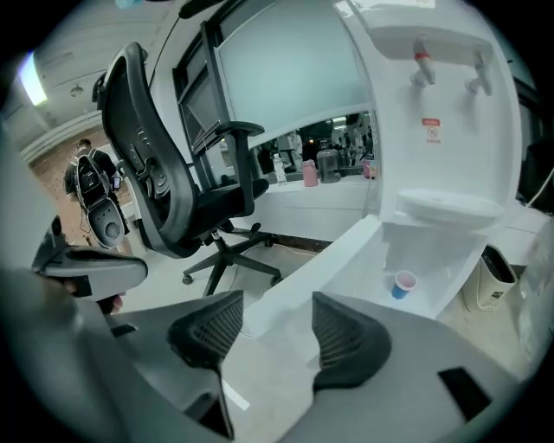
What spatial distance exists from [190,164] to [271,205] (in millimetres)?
610

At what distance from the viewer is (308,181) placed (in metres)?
0.665

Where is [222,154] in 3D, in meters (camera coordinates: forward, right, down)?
(1.421, -0.677, -0.882)

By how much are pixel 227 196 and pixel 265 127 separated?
83.0cm

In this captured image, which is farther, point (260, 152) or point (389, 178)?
point (260, 152)

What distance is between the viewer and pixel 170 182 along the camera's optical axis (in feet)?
0.928

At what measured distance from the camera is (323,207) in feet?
1.969

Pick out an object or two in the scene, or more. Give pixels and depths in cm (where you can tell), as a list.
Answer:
- door (321,272): 15.4 cm
- small blue cup (402,285)

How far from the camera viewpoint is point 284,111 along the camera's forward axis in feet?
2.462

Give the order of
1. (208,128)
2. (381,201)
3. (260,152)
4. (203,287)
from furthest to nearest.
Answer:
(208,128) → (260,152) → (203,287) → (381,201)

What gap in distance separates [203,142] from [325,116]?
1349mm

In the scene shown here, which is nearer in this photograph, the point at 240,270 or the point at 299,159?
the point at 240,270

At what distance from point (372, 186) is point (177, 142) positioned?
212.4 cm

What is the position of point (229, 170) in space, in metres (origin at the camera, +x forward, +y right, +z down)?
(1.546, -0.606, -0.719)

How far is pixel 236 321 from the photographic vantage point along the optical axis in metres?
0.090

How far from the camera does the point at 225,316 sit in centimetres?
7.6

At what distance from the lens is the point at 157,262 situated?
1.094 metres

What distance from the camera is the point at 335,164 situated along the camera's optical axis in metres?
0.620
